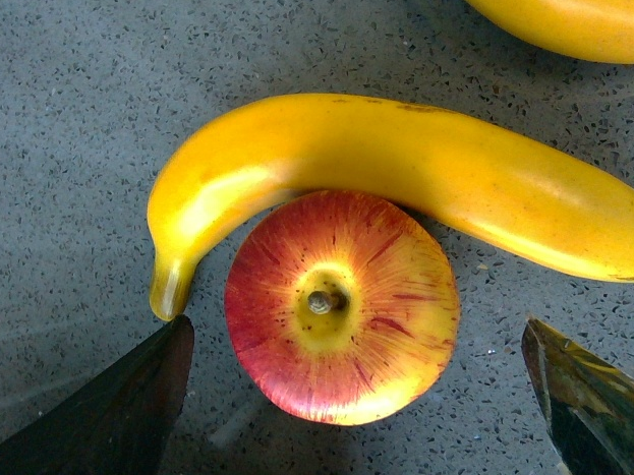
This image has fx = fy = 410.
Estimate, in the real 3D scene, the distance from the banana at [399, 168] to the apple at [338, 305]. Close to 4.7 centimetres.
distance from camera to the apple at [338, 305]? 11.1 centimetres, roughly.
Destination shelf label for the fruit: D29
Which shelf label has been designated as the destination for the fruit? The designated shelf label for the fruit is D29.
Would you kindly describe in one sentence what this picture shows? The picture shows, from above, a red and yellow apple nestled against the curve of a banana on a speckled grey surface, with part of another yellow object at the top right and dark gripper fingers at the lower edges.
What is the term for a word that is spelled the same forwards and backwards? A palindrome
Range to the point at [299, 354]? 10.8 centimetres.
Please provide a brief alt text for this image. A red and yellow apple rests beside a curved yellow banana on a speckled grey surface.
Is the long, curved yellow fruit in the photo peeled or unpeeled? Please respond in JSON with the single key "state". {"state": "unpeeled"}
